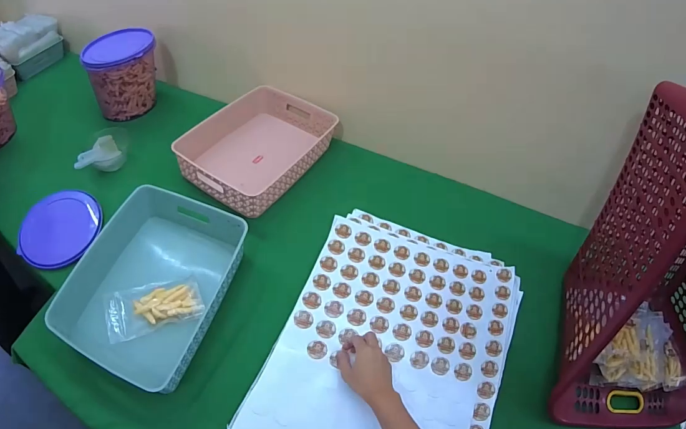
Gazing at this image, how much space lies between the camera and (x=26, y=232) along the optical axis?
0.580m

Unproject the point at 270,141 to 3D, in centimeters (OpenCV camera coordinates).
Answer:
(-16.3, -16.4, 84.3)

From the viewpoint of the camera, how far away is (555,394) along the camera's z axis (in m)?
0.471

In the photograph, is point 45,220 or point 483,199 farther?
point 483,199

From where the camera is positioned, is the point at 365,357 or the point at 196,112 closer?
the point at 365,357

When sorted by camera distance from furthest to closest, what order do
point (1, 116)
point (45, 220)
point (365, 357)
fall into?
point (1, 116) > point (45, 220) > point (365, 357)

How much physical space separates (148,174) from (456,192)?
0.683 meters

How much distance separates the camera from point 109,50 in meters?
0.742

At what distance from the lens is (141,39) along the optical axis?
30.45 inches

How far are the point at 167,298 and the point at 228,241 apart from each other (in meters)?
0.143

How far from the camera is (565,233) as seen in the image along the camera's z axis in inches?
30.49

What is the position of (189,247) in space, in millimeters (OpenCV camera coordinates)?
(-258, 61, 614)

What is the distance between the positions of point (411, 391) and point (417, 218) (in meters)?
0.349

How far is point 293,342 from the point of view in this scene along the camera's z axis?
1.848 feet

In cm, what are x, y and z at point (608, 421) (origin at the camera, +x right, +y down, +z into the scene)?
(46.7, 37.9, 47.7)

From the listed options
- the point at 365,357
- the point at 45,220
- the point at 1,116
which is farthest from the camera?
the point at 1,116

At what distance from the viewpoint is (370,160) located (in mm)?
842

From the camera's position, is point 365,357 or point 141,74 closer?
point 365,357

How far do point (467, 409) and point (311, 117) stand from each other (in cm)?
69.3

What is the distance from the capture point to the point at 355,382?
0.499m

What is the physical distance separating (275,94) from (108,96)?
43.7cm

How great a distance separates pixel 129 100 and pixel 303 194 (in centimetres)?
53.0

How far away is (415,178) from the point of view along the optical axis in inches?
32.66
